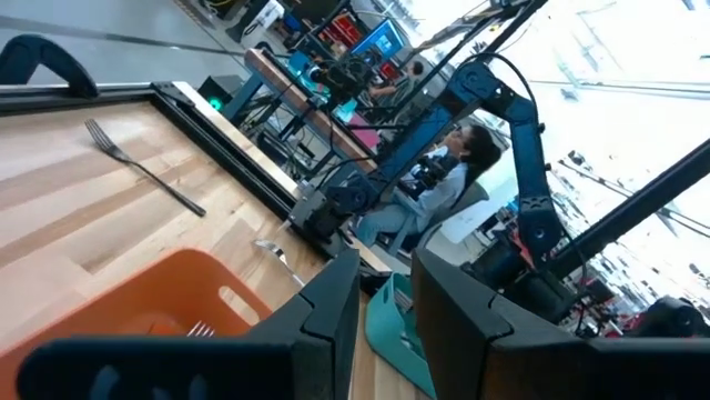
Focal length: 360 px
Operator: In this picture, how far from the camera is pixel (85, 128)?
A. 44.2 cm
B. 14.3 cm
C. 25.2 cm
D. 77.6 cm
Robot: A. 44.2 cm
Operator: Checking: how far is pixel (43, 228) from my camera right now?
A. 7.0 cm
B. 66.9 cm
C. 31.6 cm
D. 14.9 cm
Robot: C. 31.6 cm
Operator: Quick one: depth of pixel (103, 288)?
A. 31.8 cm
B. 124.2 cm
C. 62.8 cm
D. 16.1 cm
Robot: A. 31.8 cm
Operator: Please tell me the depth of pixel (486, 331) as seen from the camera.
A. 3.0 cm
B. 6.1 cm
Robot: B. 6.1 cm
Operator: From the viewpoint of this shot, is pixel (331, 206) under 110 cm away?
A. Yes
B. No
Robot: A. Yes
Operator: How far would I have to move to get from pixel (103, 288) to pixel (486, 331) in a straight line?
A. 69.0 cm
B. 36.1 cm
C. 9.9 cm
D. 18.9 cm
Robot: B. 36.1 cm
